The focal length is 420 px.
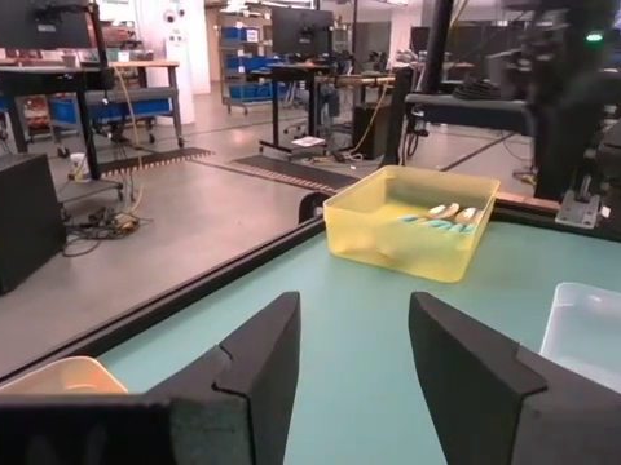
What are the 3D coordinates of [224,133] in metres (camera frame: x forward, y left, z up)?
(5.445, 1.110, 1.276)

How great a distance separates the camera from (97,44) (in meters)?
3.342

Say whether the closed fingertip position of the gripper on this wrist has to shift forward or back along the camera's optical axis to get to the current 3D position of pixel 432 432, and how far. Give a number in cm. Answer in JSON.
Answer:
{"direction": "forward", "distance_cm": 18.3}

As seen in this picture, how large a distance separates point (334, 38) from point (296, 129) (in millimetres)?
1114

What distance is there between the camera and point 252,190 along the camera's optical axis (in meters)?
3.562

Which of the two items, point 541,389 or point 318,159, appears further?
point 318,159

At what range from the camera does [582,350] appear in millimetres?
351

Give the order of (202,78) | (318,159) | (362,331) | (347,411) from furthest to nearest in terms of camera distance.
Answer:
1. (202,78)
2. (318,159)
3. (362,331)
4. (347,411)

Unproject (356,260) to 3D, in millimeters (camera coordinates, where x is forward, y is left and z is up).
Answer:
(528, -58, -35)

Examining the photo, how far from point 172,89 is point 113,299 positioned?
3303 millimetres

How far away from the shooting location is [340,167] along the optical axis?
13.681ft

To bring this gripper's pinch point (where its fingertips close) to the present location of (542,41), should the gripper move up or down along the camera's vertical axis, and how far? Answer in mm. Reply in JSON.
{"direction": "up", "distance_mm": 209}

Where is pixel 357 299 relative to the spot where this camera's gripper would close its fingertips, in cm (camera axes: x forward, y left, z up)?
(33.9, -3.9, -5.1)

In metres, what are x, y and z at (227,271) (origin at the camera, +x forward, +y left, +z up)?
(0.475, 0.094, -0.045)

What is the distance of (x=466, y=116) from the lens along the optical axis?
39.99 inches

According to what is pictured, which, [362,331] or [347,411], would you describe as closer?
[347,411]

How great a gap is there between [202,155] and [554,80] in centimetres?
451.9

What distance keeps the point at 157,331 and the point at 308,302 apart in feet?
0.496

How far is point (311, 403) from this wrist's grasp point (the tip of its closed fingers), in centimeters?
23.5

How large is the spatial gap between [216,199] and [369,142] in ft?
5.567

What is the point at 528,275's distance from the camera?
0.495 metres

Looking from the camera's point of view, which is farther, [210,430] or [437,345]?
[437,345]

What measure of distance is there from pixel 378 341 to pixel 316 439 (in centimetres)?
12.1

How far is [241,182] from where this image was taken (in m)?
3.795

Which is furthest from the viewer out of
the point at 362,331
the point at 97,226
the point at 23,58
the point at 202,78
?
the point at 202,78

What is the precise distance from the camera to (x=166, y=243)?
2618 millimetres

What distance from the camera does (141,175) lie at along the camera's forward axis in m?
4.019
